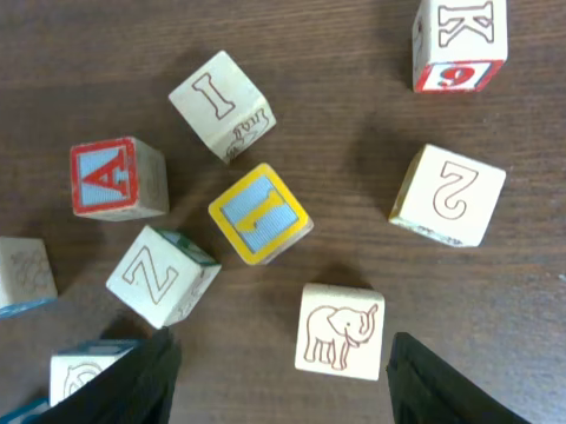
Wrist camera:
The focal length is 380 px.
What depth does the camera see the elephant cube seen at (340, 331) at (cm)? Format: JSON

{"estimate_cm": 14.0}

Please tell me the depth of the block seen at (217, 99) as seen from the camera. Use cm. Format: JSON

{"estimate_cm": 15.6}

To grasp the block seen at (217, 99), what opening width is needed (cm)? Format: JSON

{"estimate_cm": 3.0}

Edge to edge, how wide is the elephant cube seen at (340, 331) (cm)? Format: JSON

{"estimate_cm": 3.0}

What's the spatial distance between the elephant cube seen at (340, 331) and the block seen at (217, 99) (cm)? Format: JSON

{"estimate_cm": 10.3}

